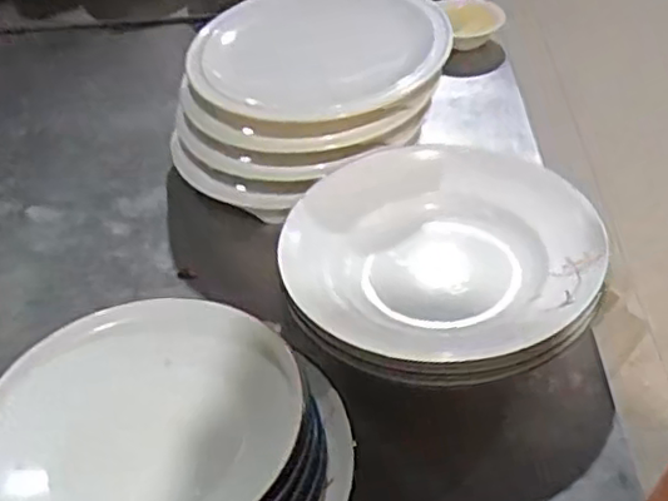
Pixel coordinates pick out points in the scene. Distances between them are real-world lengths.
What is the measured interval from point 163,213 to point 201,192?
0.228ft

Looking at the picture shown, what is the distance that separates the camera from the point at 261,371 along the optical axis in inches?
23.90

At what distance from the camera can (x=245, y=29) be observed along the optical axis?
94.1 cm

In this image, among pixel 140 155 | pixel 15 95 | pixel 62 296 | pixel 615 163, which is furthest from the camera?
pixel 615 163

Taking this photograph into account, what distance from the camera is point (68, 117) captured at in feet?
3.636

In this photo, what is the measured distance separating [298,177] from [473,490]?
37.5cm

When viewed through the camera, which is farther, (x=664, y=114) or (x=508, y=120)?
(x=664, y=114)

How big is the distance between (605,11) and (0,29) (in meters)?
1.242

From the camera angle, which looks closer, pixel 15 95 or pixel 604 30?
pixel 15 95

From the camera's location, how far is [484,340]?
666 mm

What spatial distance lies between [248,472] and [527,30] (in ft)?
4.183

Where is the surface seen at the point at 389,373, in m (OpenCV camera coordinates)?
(0.046, 0.102, 0.647)

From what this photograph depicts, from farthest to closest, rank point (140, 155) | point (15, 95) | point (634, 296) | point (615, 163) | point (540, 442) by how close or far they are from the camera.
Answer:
point (615, 163) → point (634, 296) → point (15, 95) → point (140, 155) → point (540, 442)

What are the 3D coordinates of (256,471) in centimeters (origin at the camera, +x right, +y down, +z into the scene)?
(-5.4, 15.3, 54.3)

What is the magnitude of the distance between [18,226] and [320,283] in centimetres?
41.4

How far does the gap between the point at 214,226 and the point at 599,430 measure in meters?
0.483

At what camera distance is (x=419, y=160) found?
0.839 meters

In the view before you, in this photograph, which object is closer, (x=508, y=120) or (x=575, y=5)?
(x=508, y=120)

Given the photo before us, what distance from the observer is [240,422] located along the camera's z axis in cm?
57.7

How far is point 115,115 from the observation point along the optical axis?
1119 millimetres

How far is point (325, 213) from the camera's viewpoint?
0.797m

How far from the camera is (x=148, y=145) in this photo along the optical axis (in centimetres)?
106.2

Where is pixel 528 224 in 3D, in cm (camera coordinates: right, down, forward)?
(19.6, -2.6, 79.2)
